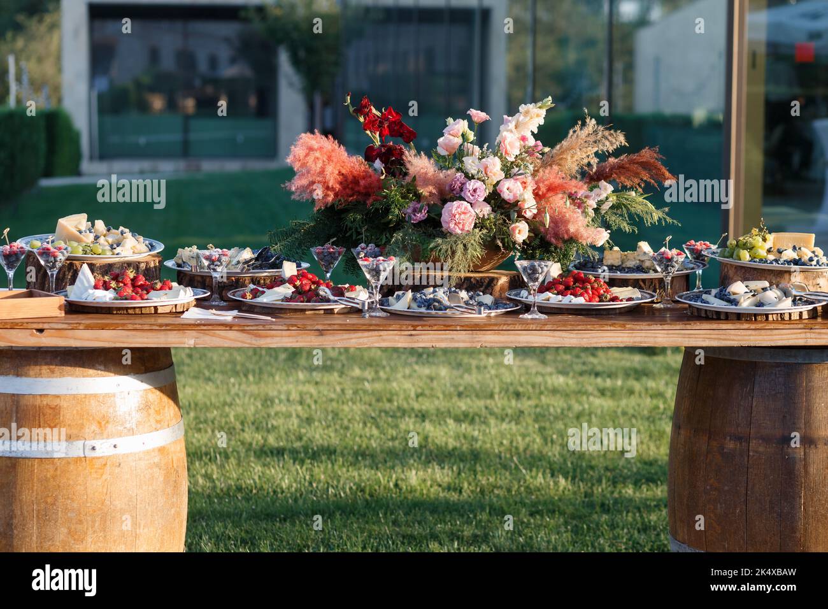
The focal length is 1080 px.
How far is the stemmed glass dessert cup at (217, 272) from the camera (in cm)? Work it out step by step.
Opposite edges: (214, 247), (214, 305)
Actual span ≈ 18.9 cm
Apparent span = 305 - 247 = 58 px
Depth = focal length * actual span / apparent span = 1080 * 18.9 / 58 = 351.9 cm
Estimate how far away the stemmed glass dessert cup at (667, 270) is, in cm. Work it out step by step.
Opposite edges: (673, 248), (657, 308)
Actual span ≈ 20.3 cm
Apparent span = sqrt((673 - 657)^2 + (308 - 248)^2) = 62 px
Depth = focal length * actual span / apparent span = 1080 * 20.3 / 62 = 353.6 cm
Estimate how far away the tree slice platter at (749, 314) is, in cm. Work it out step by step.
Opposite edges: (689, 312), (822, 312)
Actual span ≈ 39.8 cm
Apparent span = 822 - 689 = 133 px
Depth = focal length * actual span / apparent span = 1080 * 39.8 / 133 = 323.2 cm
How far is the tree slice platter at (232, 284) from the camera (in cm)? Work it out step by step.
Opposite edges: (176, 276), (280, 277)
Actual span ≈ 37.3 cm
Apparent span = sqrt((280 - 176)^2 + (277 - 276)^2) = 104 px
Depth = focal length * actual span / apparent span = 1080 * 37.3 / 104 = 387.3 cm
